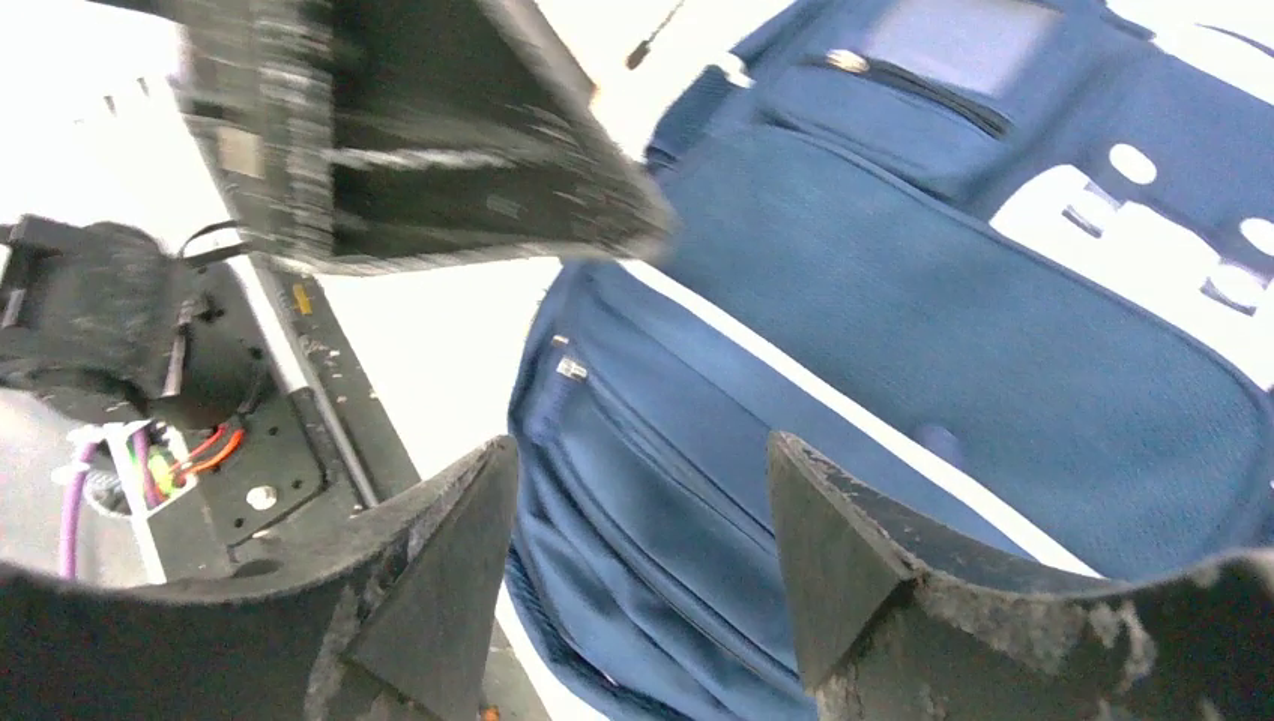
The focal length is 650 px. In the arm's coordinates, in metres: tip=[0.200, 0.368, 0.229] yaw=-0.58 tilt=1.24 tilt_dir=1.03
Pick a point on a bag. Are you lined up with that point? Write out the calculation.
Bag: pixel (851, 322)
Going straight down, the gripper lands at: (678, 514)
Error right in the picture ~ 0.070 m
Error up in the picture ~ 0.071 m
Picture right, in the arm's axes = (cos(yaw), sin(yaw)) = (cos(-0.58), sin(-0.58)) = (0.836, -0.548)
Picture up, in the arm's axes = (-sin(yaw), cos(yaw)) = (0.548, 0.836)
Move = error right * picture right + error up * picture up = 0.070 * (0.836, -0.548) + 0.071 * (0.548, 0.836) = (0.097, 0.021) m
Target = tip + move = (0.200, 0.368) + (0.097, 0.021) = (0.297, 0.389) m
Distance to move = sqrt(0.097**2 + 0.021**2) = 0.099 m
Lined up (within 0.02 m)? 0.099 >= 0.02, so no
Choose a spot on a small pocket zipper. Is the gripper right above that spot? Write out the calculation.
Small pocket zipper: pixel (878, 71)
Going straight down, the gripper lands at: (678, 514)
Error right in the picture ~ 0.102 m
Error up in the picture ~ 0.214 m
Picture right, in the arm's axes = (cos(yaw), sin(yaw)) = (cos(-0.58), sin(-0.58)) = (0.836, -0.548)
Picture up, in the arm's axes = (-sin(yaw), cos(yaw)) = (0.548, 0.836)
Move = error right * picture right + error up * picture up = 0.102 * (0.836, -0.548) + 0.214 * (0.548, 0.836) = (0.203, 0.123) m
Target = tip + move = (0.200, 0.368) + (0.203, 0.123) = (0.403, 0.491) m
Distance to move = sqrt(0.203**2 + 0.123**2) = 0.237 m
Lined up (within 0.02 m)? 0.237 >= 0.02, so no
